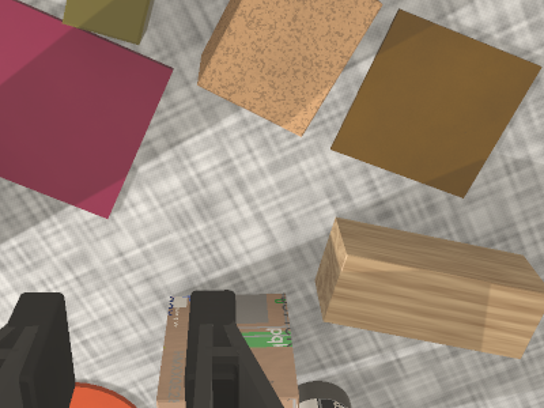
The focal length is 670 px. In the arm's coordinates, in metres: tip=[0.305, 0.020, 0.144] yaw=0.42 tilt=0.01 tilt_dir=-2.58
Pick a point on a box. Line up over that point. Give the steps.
Box: at (286, 36)
Going straight down, the gripper lands at: (197, 16)
Gap right in the picture ≈ 0.039 m
Gap up in the picture ≈ 0.002 m
Picture right, in the arm's axes = (cos(yaw), sin(yaw)) = (cos(0.42), sin(0.42)) = (0.913, 0.408)
Picture up, in the arm's axes = (-sin(yaw), cos(yaw)) = (-0.408, 0.913)
Move = gap right * picture right + gap up * picture up = 0.039 * (0.913, 0.408) + 0.002 * (-0.408, 0.913) = (0.035, 0.018) m
Goal = tip + move = (0.305, 0.020) + (0.035, 0.018) = (0.340, 0.038) m
Distance to move = sqrt(0.035^2 + 0.018^2) = 0.039 m
Already lined up (within 0.02 m)? 0.039 >= 0.02, so no
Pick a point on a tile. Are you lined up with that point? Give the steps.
Tile: at (55, 106)
Going straight down, the gripper lands at: (197, 16)
Gap right in the picture ≈ -0.074 m
Gap up in the picture ≈ -0.045 m
Picture right, in the arm's axes = (cos(yaw), sin(yaw)) = (cos(0.42), sin(0.42)) = (0.913, 0.408)
Picture up, in the arm's axes = (-sin(yaw), cos(yaw)) = (-0.408, 0.913)
Move = gap right * picture right + gap up * picture up = -0.074 * (0.913, 0.408) + (-0.045) * (-0.408, 0.913) = (-0.049, -0.071) m
Goal = tip + move = (0.305, 0.020) + (-0.049, -0.071) = (0.256, -0.051) m
Distance to move = sqrt((-0.049)^2 + (-0.071)^2) = 0.086 m
Lined up (within 0.02 m)? 0.086 >= 0.02, so no
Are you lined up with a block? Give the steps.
Block: at (429, 289)
Going straight down, the gripper lands at: (197, 16)
Gap right in the picture ≈ 0.116 m
Gap up in the picture ≈ -0.133 m
Picture right, in the arm's axes = (cos(yaw), sin(yaw)) = (cos(0.42), sin(0.42)) = (0.913, 0.408)
Picture up, in the arm's axes = (-sin(yaw), cos(yaw)) = (-0.408, 0.913)
Move = gap right * picture right + gap up * picture up = 0.116 * (0.913, 0.408) + (-0.133) * (-0.408, 0.913) = (0.160, -0.074) m
Goal = tip + move = (0.305, 0.020) + (0.160, -0.074) = (0.465, -0.054) m
Distance to move = sqrt(0.160^2 + (-0.074)^2) = 0.176 m
Lined up (within 0.02 m)? 0.176 >= 0.02, so no
